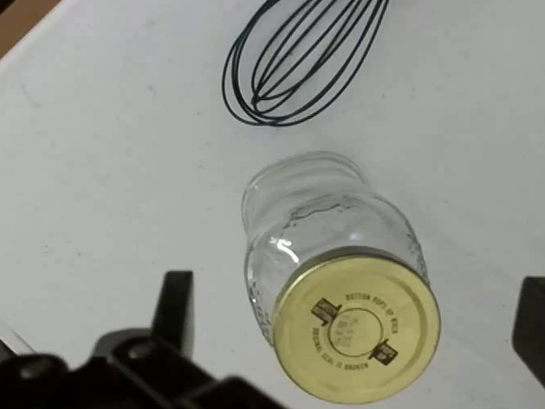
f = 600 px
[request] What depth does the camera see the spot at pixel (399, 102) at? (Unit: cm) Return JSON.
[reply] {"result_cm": 39.0}
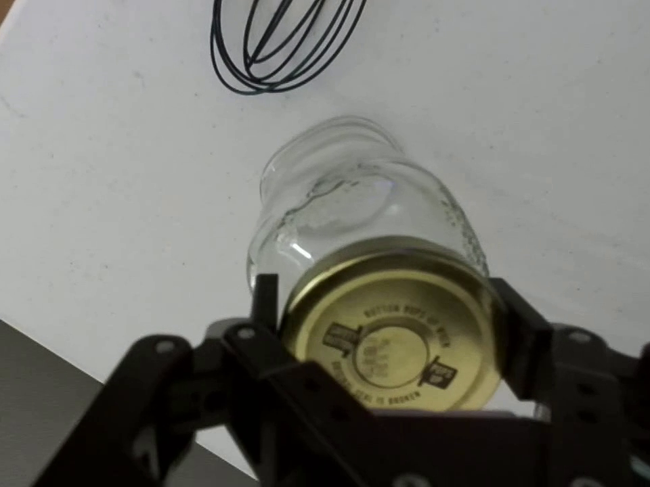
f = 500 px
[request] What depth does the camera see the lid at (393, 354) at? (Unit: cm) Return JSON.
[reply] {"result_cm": 14.4}
